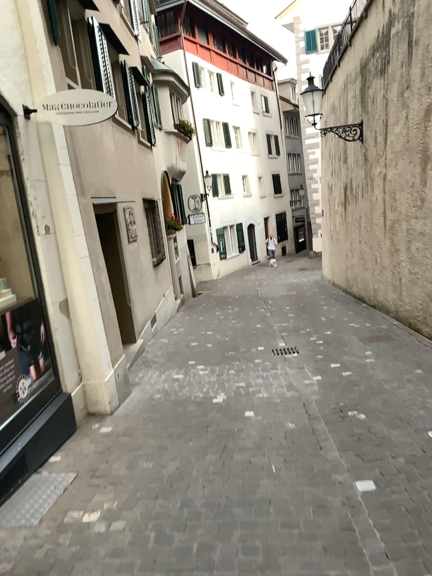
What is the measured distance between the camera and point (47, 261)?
403cm

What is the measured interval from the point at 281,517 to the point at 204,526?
415 millimetres

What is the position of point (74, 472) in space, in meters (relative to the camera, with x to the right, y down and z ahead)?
(-0.97, 1.27, 3.29)

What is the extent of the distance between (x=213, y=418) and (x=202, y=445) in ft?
1.81

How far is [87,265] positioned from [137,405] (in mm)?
1408

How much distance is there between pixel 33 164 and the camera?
12.9 feet

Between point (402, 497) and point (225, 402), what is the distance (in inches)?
82.4

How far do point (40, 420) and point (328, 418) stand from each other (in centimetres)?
225

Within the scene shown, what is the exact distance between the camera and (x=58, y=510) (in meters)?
2.80

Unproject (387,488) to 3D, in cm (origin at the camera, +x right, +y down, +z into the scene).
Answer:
(98, 117, 278)

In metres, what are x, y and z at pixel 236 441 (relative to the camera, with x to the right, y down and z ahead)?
(0.15, 1.18, 3.66)

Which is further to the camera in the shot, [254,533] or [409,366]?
[409,366]

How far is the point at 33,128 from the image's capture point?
390 centimetres

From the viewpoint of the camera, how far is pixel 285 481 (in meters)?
2.99

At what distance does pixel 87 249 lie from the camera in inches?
175

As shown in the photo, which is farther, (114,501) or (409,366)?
(409,366)

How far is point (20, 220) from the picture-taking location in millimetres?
3824

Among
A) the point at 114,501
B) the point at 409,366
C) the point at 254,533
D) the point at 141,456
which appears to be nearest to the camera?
the point at 254,533

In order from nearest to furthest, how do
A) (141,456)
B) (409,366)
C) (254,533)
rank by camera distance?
(254,533), (141,456), (409,366)

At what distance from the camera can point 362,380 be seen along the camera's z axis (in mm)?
4762

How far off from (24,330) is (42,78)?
2096 mm

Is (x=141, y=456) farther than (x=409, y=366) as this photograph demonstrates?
No

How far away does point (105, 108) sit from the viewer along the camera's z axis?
158 inches
